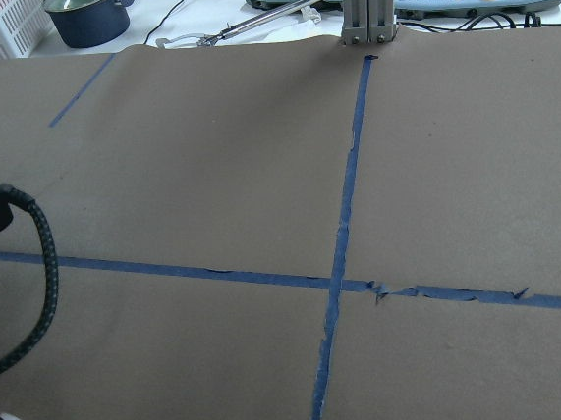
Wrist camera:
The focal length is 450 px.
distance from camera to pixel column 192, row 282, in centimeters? approx. 37.7 cm
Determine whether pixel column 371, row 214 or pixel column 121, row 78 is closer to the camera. pixel column 371, row 214
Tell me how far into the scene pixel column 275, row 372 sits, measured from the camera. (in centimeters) approx. 31.2 cm
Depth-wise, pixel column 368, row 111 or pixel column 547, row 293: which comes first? pixel column 547, row 293
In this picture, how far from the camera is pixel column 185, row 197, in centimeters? approx. 45.1 cm
